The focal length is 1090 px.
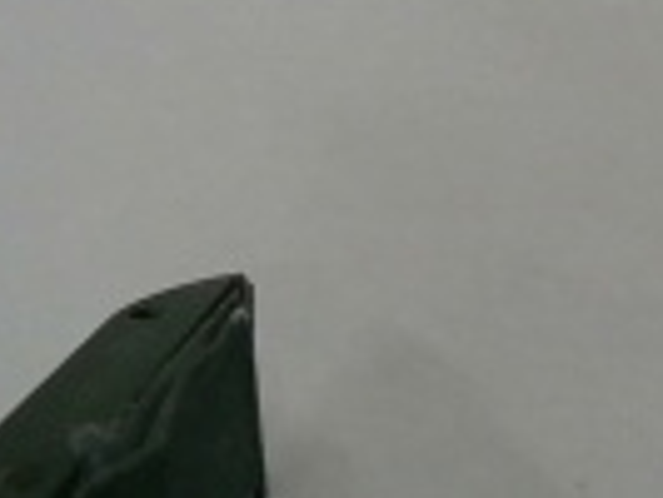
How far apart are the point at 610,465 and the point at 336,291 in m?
0.038

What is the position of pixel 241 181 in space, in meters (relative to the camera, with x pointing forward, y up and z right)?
(0.138, 0.008, -0.010)

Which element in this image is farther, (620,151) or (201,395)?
(620,151)

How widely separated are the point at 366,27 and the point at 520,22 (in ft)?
0.068

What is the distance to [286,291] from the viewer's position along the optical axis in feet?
0.425

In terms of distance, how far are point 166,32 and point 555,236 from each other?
0.196 ft

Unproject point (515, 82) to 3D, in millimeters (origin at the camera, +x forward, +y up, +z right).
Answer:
(139, 22, 24)

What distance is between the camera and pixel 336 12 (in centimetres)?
14.9

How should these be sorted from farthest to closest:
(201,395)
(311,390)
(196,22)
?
1. (196,22)
2. (311,390)
3. (201,395)

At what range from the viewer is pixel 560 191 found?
13.0 centimetres

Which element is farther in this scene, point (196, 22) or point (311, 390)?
point (196, 22)

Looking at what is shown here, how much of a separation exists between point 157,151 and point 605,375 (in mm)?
62

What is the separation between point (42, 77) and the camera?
5.91 inches

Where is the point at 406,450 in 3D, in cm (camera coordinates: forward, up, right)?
(11.8, -2.2, 0.8)

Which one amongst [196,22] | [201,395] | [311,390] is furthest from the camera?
[196,22]

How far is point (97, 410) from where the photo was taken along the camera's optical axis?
7.7 centimetres

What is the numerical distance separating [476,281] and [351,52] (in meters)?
0.038

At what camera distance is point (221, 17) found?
152 millimetres

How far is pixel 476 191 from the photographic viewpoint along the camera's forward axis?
13.2 cm

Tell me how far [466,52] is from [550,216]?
2.7 centimetres

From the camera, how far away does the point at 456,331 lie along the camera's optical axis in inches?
4.87

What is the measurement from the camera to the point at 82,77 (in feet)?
0.490

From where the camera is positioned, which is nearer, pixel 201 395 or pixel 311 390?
pixel 201 395
